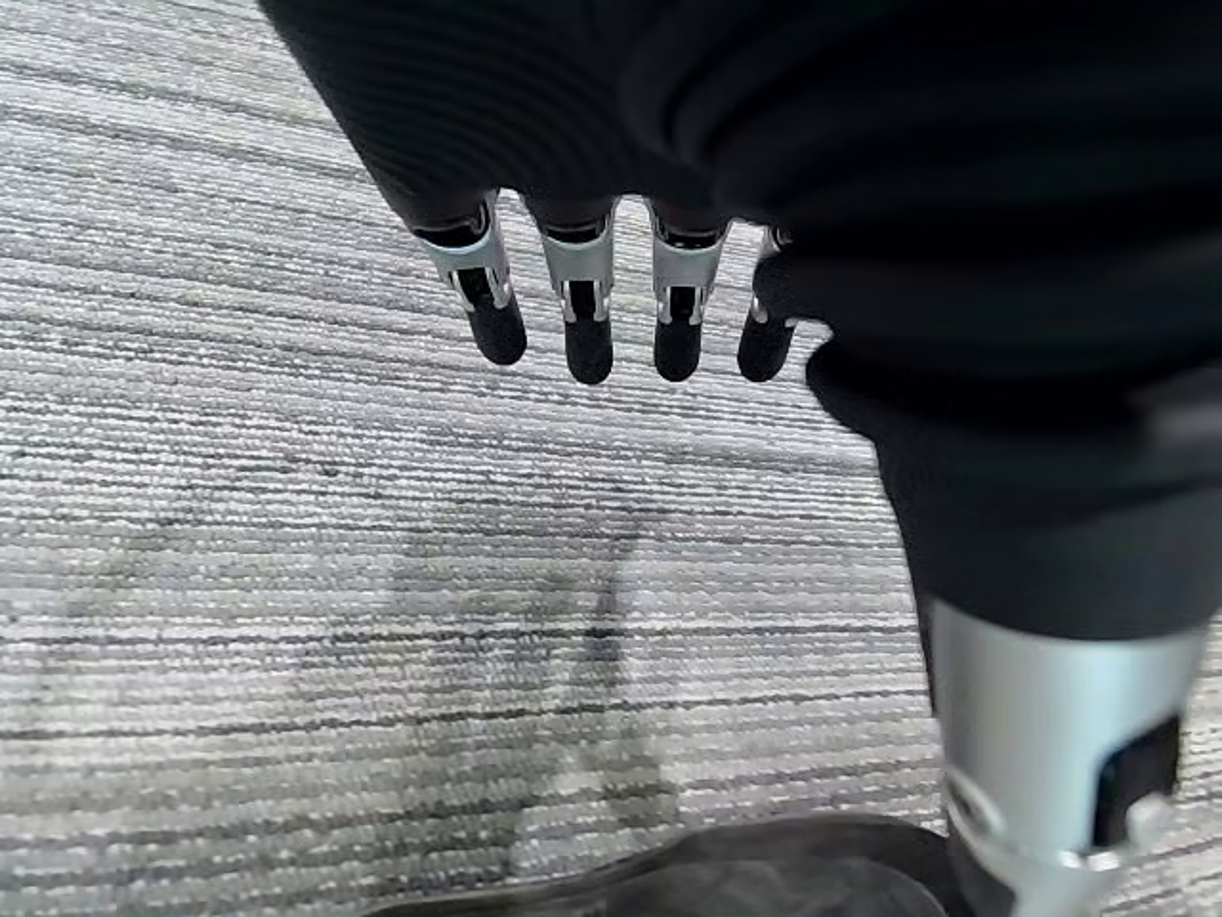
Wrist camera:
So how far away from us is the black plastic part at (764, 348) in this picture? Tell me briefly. Roughly 7.1 in from the viewpoint.
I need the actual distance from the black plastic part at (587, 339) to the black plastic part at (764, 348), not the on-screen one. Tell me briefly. Roughly 2.1 in in a straight line.
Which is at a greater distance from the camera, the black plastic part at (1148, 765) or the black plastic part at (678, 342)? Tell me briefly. The black plastic part at (678, 342) is farther.
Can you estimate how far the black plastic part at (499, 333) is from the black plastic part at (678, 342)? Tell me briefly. The distance is about 2.1 in.
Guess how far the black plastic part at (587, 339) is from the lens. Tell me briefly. Approximately 6.8 in.
